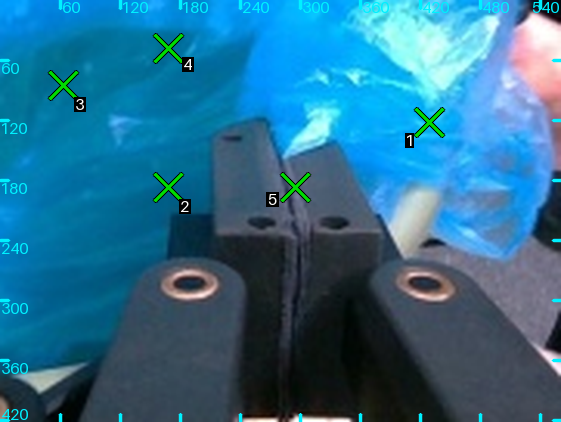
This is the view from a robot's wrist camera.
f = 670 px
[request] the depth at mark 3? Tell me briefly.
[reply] Somewhere near 12.2 cm.
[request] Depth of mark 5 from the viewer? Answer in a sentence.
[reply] It's roughly 9.3 cm from the lens.
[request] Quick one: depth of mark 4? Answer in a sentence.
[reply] It's roughly 11.4 cm from the lens.
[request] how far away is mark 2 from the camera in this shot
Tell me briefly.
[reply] Approximately 12.2 cm.
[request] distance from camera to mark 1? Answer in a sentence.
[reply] It's about 12.1 cm away.
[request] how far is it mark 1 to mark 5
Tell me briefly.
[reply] Around 3.9 cm, point to point.
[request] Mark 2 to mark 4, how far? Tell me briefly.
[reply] Somewhere around 2.6 cm.
